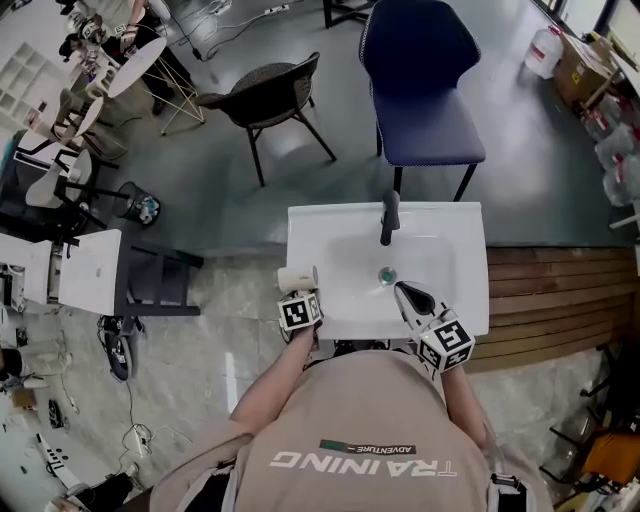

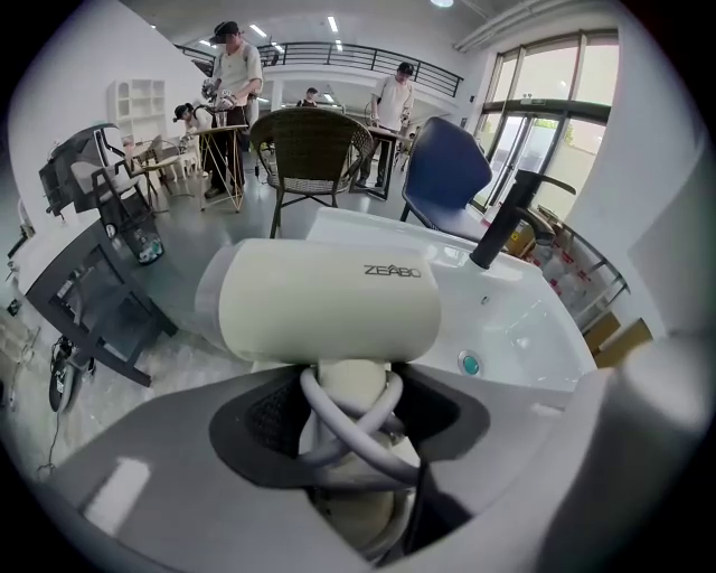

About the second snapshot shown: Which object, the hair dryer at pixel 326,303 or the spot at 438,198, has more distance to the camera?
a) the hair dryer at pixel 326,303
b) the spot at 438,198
b
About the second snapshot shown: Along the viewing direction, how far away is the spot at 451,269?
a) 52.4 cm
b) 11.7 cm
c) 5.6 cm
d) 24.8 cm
d
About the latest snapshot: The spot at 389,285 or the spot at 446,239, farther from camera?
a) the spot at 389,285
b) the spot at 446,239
b
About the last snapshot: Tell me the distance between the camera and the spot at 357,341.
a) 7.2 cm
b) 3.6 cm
a
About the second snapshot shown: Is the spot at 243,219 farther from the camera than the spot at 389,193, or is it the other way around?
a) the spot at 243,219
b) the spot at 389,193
b
